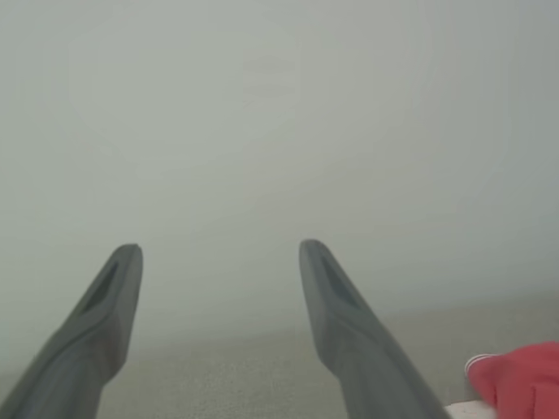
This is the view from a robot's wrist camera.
Input: Guess how far the spot at <488, 411> is from the lens. Use centimetres. Leave out the unit.
Output: 30.1
Input: Estimate how far from the lens the spot at <210, 275> is. Use centimetres. Leave out the unit.
Output: 56.4
Input: Please report the distance between the lens and the spot at <478, 199>. Use centimetres. Leave out the unit.
Output: 58.7
Input: Out of the spot at <472, 350> and the spot at <222, 411>, which one is the farther away?
Output: spot at <472, 350>
Input: How far does the camera sit from the spot at <477, 201>? Use centimetres. Leave out the unit.
Output: 58.7
Input: distance from camera to the spot at <234, 145>? Use centimetres. Leave out the unit.
Output: 52.1
Input: How long would a straight line from the spot at <472, 350> to the spot at <478, 199> be? Use centimetres. Leave out the unit.
Output: 27.5
